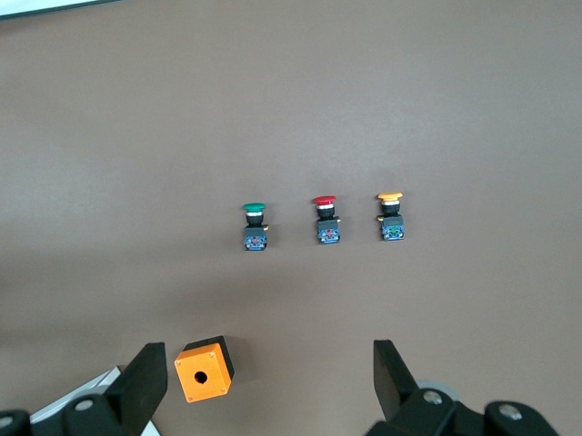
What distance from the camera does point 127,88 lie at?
59.9cm

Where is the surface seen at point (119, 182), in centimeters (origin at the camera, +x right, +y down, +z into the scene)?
(-30.7, -6.6, 61.9)

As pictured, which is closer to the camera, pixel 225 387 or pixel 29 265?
pixel 225 387

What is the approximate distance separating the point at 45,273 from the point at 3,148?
9.29 inches

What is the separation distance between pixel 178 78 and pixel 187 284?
0.360 m

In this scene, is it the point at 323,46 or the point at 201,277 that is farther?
the point at 201,277

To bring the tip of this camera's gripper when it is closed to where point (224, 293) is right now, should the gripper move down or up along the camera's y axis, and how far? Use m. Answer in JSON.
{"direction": "down", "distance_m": 0.074}

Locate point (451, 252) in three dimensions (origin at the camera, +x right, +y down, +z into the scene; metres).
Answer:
(0.275, 0.058, 0.607)

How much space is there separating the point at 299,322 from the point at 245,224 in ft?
0.656

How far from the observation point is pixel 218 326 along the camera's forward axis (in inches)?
25.25

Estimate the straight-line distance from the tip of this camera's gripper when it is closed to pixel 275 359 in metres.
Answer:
0.519

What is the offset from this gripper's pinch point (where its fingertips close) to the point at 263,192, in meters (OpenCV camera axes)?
(-0.041, -0.107, 0.446)

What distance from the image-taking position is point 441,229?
603mm

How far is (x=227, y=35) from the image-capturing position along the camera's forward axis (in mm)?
581

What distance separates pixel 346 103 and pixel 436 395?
54.4 cm

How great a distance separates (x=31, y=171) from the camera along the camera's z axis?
62.4 centimetres

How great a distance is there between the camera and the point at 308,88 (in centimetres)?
58.6

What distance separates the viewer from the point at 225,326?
641mm

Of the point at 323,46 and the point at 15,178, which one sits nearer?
the point at 323,46

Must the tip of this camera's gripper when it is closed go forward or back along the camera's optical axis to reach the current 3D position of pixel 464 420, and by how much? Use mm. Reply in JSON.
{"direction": "back", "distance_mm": 64}

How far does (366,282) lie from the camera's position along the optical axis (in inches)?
24.42

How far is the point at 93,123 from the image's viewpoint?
60.9cm

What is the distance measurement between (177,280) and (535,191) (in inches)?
25.14

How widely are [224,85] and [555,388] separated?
0.791 meters

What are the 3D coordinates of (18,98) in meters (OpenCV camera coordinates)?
(-0.480, -0.212, 0.610)
